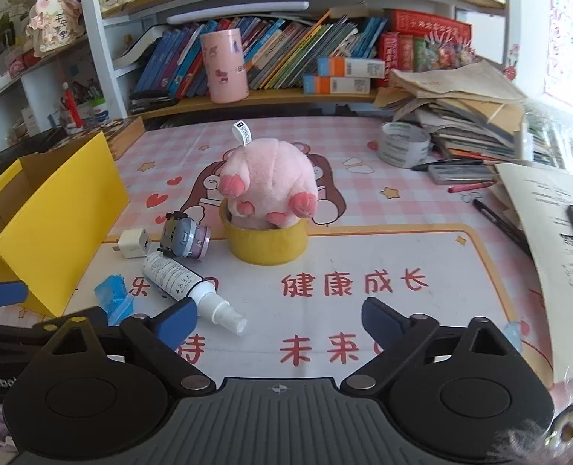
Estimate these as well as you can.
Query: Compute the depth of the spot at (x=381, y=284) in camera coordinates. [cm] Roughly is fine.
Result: Its depth is about 24 centimeters.
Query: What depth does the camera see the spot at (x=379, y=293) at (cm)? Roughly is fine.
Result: About 24 centimeters from the camera.
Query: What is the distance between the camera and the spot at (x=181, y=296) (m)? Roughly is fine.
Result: Depth: 0.21 meters.
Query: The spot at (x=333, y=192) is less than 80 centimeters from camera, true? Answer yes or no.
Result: yes
